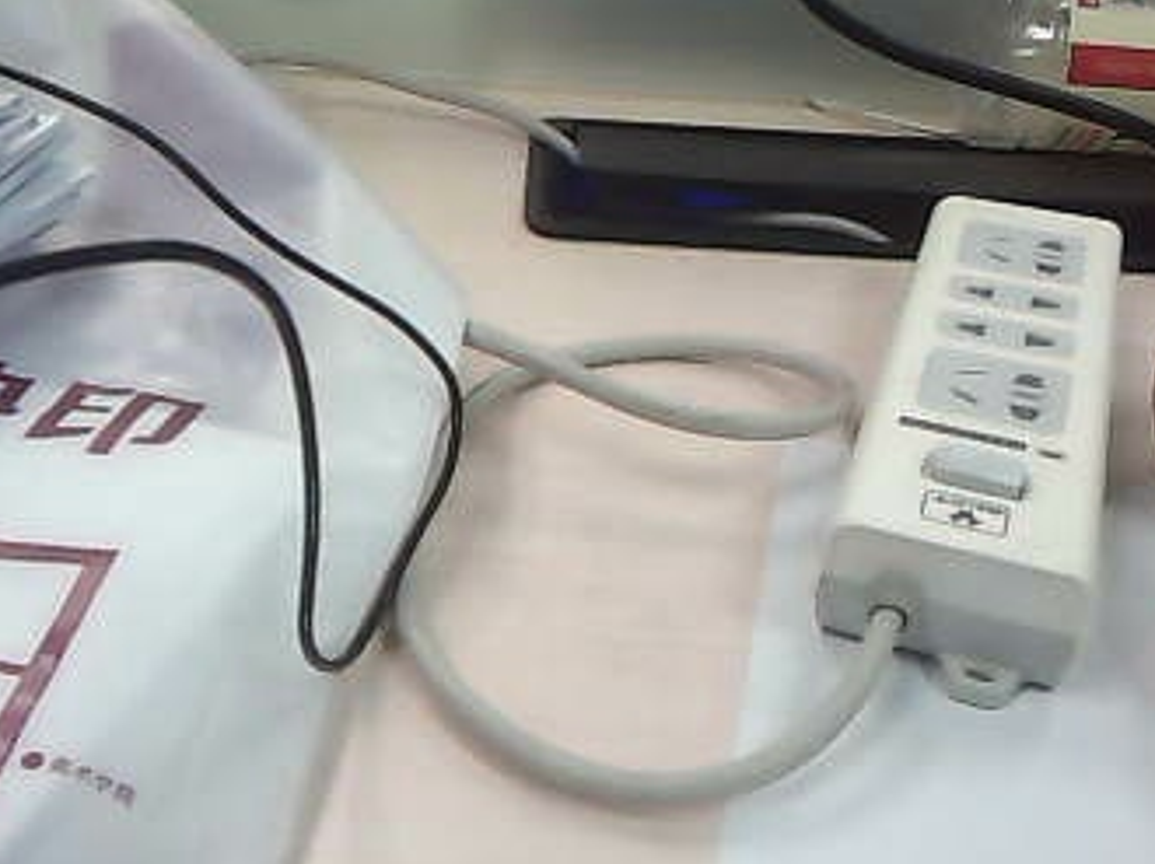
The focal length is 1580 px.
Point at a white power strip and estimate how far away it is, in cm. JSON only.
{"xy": [974, 484], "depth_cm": 35.6}
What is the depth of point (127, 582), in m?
0.318
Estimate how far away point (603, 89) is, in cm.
66.9
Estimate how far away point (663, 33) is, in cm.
65.4
